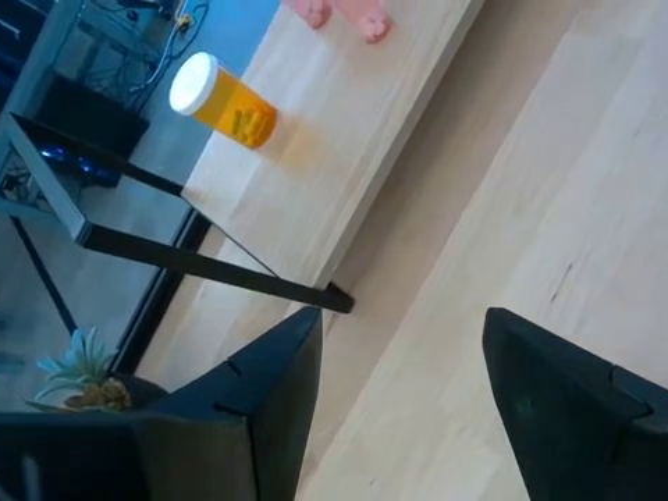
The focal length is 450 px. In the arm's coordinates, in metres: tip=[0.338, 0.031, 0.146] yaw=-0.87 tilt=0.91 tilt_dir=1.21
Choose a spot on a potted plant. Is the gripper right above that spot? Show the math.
Potted plant: pixel (110, 391)
Where the gripper would land: (546, 393)
Offset right in the image ≈ -0.309 m
Offset up in the image ≈ 0.015 m
Image right, in the arm's axes = (cos(yaw), sin(yaw)) = (cos(-0.87), sin(-0.87)) = (0.645, -0.764)
Image up, in the arm's axes = (-sin(yaw), cos(yaw)) = (0.764, 0.645)
Move = offset right × image right + offset up × image up = -0.309 × (0.645, -0.764) + 0.015 × (0.764, 0.645) = (-0.188, 0.246) m
New position = tip + move = (0.338, 0.031) + (-0.188, 0.246) = (0.150, 0.277) m
Length of the move = √((-0.188)² + 0.246²) = 0.310 m
Lined up (within 0.02 m)? 0.310 ≥ 0.02, so no
